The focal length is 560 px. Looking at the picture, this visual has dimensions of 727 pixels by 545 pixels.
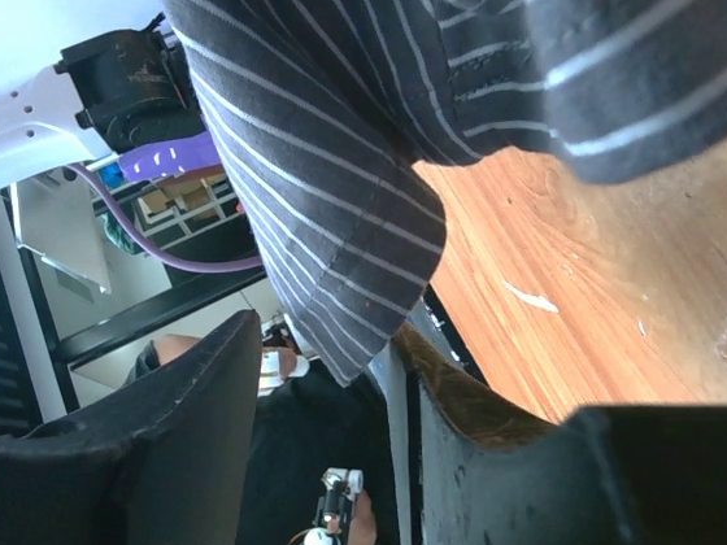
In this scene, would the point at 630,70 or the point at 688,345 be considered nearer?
the point at 630,70

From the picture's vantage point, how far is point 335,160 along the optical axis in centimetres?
9.1

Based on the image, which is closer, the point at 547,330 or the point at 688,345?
the point at 688,345

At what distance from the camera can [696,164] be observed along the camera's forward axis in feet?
0.326

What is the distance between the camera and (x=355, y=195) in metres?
0.094

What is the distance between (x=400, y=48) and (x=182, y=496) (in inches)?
2.97

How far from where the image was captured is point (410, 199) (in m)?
0.098

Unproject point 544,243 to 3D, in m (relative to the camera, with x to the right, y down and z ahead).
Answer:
(0.053, -0.009, 0.166)

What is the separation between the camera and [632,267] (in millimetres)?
131

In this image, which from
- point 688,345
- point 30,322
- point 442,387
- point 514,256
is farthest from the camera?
point 30,322

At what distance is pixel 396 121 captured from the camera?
0.098 meters

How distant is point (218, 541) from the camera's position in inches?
3.90

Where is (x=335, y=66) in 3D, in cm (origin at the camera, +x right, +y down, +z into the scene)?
(-0.5, -3.4, 9.1)

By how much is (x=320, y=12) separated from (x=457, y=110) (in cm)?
2.8

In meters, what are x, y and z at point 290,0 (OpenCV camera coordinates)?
(-0.011, -0.042, 0.084)

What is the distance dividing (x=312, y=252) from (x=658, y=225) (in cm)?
7.2

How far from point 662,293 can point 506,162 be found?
5.9 cm

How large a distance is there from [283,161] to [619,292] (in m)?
0.095

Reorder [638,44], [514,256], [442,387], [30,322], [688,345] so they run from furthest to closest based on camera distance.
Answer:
[30,322] > [514,256] > [688,345] > [442,387] > [638,44]

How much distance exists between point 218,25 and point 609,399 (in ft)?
0.504

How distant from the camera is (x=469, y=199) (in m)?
0.204

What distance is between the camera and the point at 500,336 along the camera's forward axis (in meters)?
0.242

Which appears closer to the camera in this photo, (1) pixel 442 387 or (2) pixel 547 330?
(1) pixel 442 387
